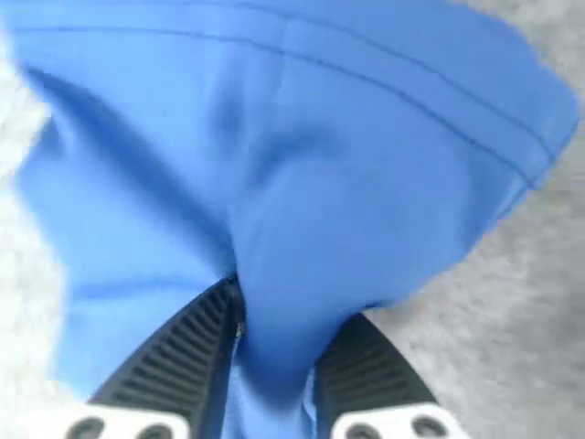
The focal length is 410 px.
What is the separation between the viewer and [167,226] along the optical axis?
14.5 centimetres

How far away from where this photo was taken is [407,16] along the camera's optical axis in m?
0.118

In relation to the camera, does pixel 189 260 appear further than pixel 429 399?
Yes

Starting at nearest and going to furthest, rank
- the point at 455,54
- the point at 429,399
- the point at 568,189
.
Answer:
the point at 429,399 → the point at 455,54 → the point at 568,189

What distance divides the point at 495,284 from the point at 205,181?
113 mm

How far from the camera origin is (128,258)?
151 mm

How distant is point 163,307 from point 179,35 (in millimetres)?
95

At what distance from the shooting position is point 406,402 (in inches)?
3.21

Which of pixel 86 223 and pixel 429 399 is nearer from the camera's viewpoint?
pixel 429 399

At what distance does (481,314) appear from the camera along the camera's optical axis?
0.161 metres

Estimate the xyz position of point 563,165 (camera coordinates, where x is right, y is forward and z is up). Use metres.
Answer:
(0.087, 0.138, 0.018)

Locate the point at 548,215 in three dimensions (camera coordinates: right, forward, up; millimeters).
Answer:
(86, 144, 2)

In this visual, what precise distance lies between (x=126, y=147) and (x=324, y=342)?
9.2cm

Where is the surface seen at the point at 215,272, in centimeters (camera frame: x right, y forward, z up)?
(-3.1, 14.6, -1.9)

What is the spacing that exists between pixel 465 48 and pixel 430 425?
10.0 cm

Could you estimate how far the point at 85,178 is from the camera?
143 mm

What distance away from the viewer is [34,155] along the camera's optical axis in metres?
0.144

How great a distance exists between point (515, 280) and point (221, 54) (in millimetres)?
130

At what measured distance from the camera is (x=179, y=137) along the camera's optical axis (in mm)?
137

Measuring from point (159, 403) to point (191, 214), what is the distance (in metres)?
0.076

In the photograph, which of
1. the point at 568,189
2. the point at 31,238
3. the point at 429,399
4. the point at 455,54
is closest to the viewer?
the point at 429,399

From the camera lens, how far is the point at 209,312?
109 mm

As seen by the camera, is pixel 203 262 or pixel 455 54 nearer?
pixel 455 54
